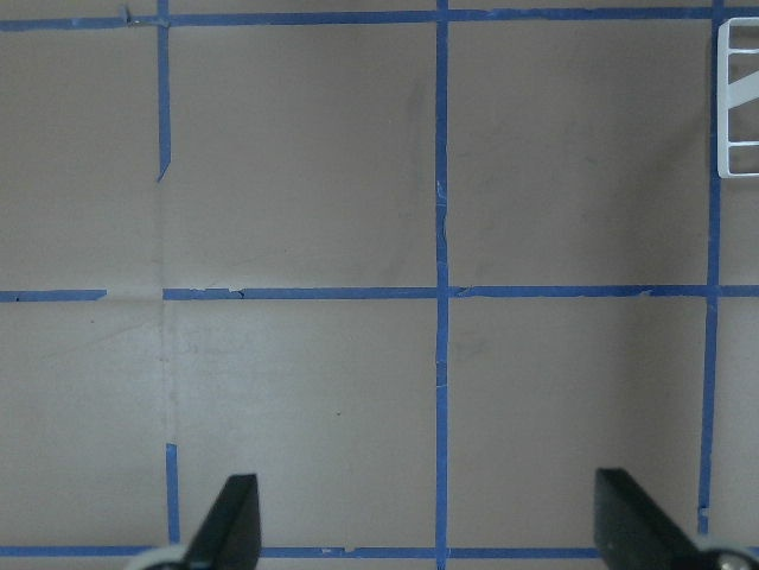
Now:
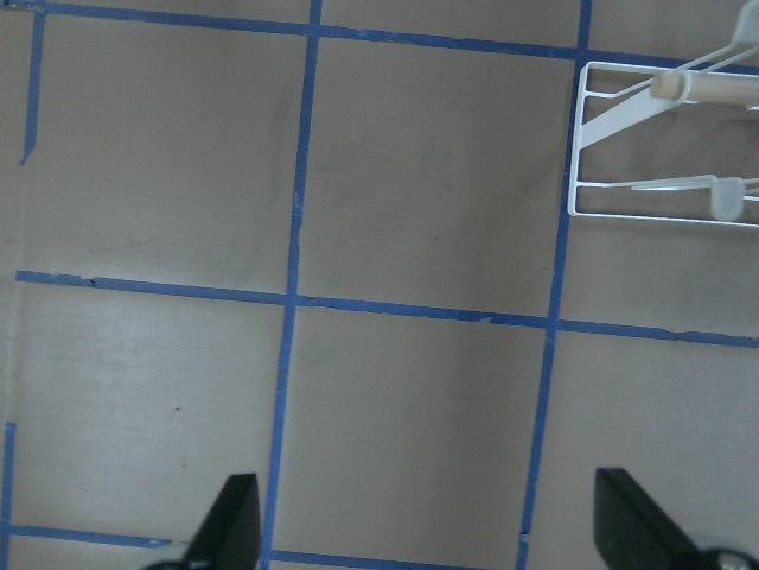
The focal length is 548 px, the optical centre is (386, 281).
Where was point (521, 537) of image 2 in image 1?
[700, 511]
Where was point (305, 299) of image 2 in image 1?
[457, 290]
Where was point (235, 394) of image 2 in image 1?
[394, 393]
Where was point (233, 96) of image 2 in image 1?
[366, 92]
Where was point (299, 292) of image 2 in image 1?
[450, 284]
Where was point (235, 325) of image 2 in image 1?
[388, 324]
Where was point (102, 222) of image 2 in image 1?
[246, 233]
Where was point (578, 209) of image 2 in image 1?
[731, 171]
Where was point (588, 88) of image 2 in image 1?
[732, 45]
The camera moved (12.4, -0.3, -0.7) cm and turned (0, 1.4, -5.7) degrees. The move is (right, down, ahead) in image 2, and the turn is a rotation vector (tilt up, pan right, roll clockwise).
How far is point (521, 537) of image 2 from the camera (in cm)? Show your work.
Same point in image 1: (700, 511)
Lens distortion: small
Corrected for the turn = (700, 511) rotated by (0, -1.4, 5.7) degrees = (659, 537)
Shift in x = 659 - 521 = 138 px
Pixels from centre = 659 - 386 = 273 px
Depth = (focal length * move right - pixels from centre * move ahead) / shift = (548 * 12.4 - 273 * (-0.7)) / 138 = (6795.2 - (-191.1)) / 138 = 6986.3 / 138 = 50.6 cm
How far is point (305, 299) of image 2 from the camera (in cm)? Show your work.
Same point in image 1: (457, 290)
Lens distortion: small
Corrected for the turn = (457, 290) rotated by (0, -1.4, 5.7) degrees = (442, 296)
Shift in x = 442 - 305 = 137 px
Pixels from centre = 442 - 386 = 56 px
Depth = (focal length * move right - pixels from centre * move ahead) / shift = (548 * 12.4 - 56 * (-0.7)) / 137 = (6795.2 - (-39.2)) / 137 = 6834.4 / 137 = 49.9 cm
